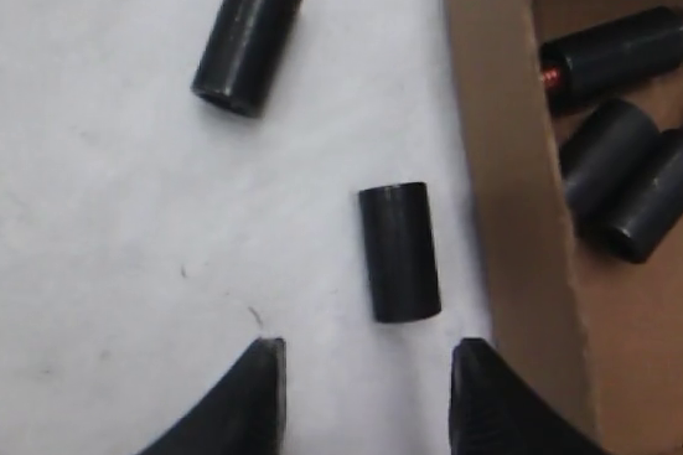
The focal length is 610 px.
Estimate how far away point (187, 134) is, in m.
0.154
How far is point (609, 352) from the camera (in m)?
0.171
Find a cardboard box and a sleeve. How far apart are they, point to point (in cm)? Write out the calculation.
Cardboard box: pixel (513, 200), depth: about 14.1 cm
Sleeve: pixel (400, 252), depth: about 14.9 cm
Gap in the image plane: about 2.8 cm
Depth gap = 14.9 - 14.1 = 0.8 cm
Distance = sqrt(gap in the image plane^2 + depth gap^2) = sqrt(2.8^2 + 0.8^2) = 2.9 cm
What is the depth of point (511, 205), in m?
0.142
